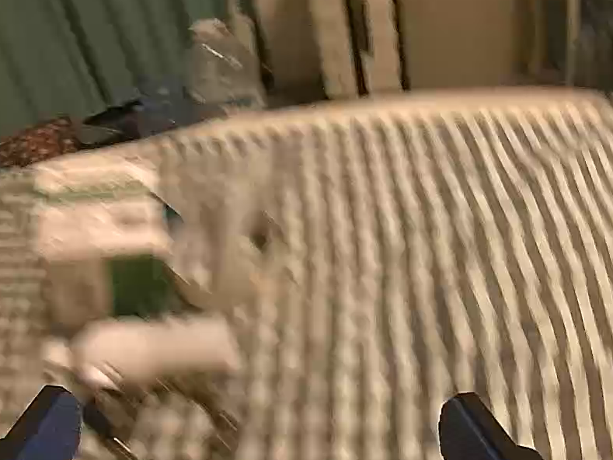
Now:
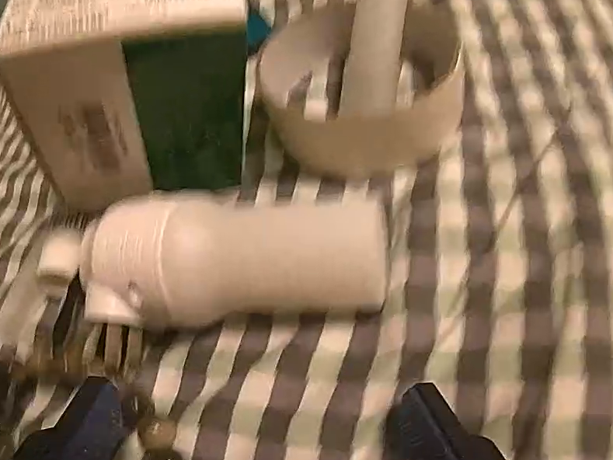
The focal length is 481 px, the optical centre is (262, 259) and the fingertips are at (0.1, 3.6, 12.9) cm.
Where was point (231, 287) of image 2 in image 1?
[157, 366]
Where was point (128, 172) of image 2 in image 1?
[98, 310]
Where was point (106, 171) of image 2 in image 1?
[86, 309]
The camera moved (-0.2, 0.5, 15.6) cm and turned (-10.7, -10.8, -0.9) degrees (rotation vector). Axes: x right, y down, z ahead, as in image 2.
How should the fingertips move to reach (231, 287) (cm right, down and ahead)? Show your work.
Match in image 1: (157, 366)
Lens distortion: too large to triangulate
Estimated depth ~ 14.2 cm
Right of the camera = (x - centre x) * depth / focal length = (231 - 262) * 14.2 / 481 = -0.9 cm
Down from the camera = (y - centre y) * depth / focal length = (287 - 259) * 14.2 / 481 = 0.8 cm
From the fingertips = (right, down, depth) - fingertips = (-0.9, 0.8, 14.2) - (0.1, 3.6, 12.9) = (-1.0, -2.8, 1.3) cm
Between the fingers? no
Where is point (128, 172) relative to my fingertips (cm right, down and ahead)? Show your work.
Match in image 1: (98, 310)
Lens distortion: too large to triangulate
Estimated depth ~ 17.1 cm
Right of the camera ~ -5.0 cm
Down from the camera ~ -3.2 cm
From the fingertips = (right, down, depth) - fingertips = (-5.0, -3.2, 17.1) - (0.1, 3.6, 12.9) = (-5.1, -6.8, 4.2) cm
Between the fingers? no
